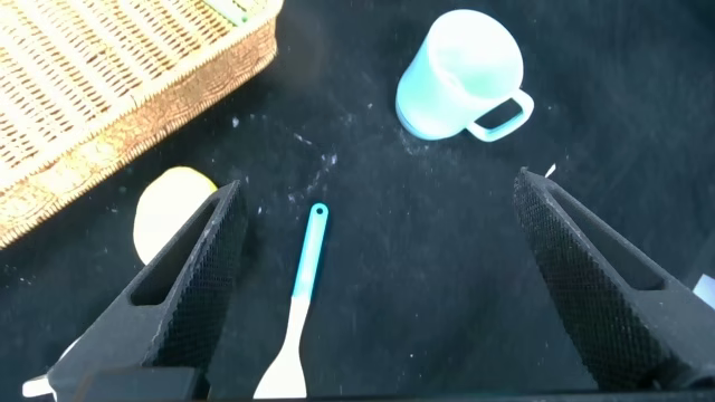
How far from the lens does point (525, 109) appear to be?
284 mm

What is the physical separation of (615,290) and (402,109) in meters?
0.276

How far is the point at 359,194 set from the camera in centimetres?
32.4

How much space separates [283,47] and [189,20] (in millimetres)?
83

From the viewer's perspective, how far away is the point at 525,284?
344 mm

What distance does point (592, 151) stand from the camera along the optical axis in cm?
40.0

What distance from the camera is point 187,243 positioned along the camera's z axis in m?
0.095

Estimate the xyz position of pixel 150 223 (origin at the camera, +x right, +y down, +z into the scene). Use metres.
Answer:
(-0.128, 0.016, 0.230)

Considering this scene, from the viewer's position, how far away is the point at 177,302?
7.7 centimetres

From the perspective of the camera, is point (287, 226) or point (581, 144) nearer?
point (287, 226)

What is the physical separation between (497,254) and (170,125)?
0.311 meters

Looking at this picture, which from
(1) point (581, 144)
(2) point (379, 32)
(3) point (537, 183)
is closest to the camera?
(3) point (537, 183)

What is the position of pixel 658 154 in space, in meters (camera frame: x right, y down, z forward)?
(0.364, -0.053, 0.422)

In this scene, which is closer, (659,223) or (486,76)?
(486,76)

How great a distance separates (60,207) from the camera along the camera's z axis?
0.264m

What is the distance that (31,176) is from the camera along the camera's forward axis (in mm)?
214

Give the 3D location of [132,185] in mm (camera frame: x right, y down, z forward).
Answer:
(-171, -11, 282)

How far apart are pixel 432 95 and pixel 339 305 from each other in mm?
185

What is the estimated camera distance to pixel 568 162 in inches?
15.28

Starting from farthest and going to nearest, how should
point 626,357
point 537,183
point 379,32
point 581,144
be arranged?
point 581,144 → point 379,32 → point 537,183 → point 626,357

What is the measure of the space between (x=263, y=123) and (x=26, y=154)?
0.571 ft

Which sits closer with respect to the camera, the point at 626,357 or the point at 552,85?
the point at 626,357

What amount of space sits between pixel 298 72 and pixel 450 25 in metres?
0.140
